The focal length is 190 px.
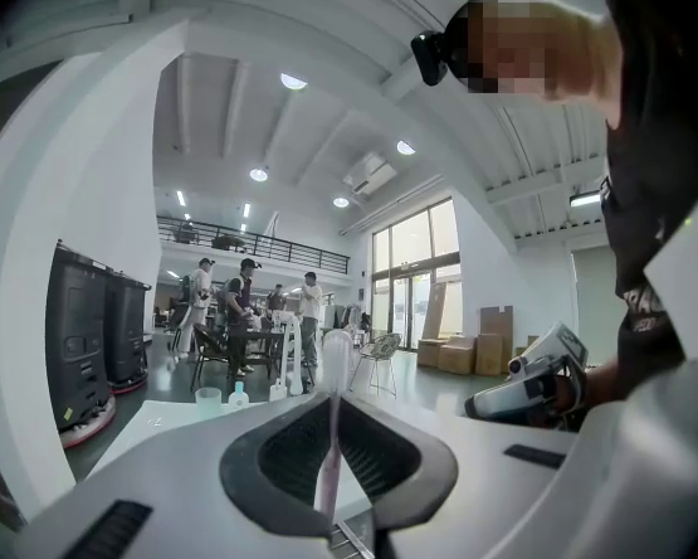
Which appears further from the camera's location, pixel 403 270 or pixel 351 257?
pixel 351 257

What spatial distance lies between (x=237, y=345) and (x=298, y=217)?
542.6 cm

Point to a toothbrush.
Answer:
(335, 350)

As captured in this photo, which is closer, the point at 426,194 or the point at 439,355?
the point at 439,355

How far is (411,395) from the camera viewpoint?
2119 millimetres

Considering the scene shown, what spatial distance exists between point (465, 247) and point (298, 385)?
469.7 cm

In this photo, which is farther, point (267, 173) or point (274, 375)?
point (267, 173)

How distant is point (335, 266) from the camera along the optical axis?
274.34 inches

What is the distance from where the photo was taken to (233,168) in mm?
4625

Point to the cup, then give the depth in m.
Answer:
[209,399], 0.390 m

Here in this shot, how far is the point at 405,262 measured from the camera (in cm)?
564.5

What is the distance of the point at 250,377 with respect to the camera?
6.671ft

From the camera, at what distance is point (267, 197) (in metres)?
5.50

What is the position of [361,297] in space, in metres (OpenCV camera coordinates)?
(0.444, 0.634, 6.573)

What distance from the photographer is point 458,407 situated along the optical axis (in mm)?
1746

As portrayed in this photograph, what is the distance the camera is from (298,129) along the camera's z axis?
402.7 centimetres

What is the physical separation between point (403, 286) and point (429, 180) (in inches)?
117.90

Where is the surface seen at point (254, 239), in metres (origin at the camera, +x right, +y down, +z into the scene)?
(-2.965, -1.308, 5.542)

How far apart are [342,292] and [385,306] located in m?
1.83
